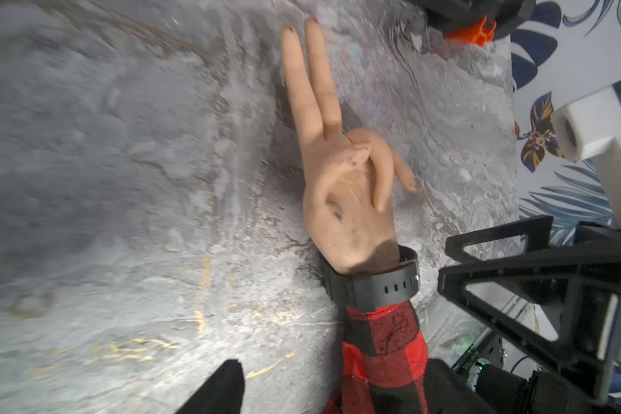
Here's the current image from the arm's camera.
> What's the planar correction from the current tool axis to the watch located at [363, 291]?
2.0 centimeters right, 3.5 centimeters down.
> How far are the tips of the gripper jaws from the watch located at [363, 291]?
9.3 centimeters.
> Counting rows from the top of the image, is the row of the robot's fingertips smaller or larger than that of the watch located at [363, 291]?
Larger.
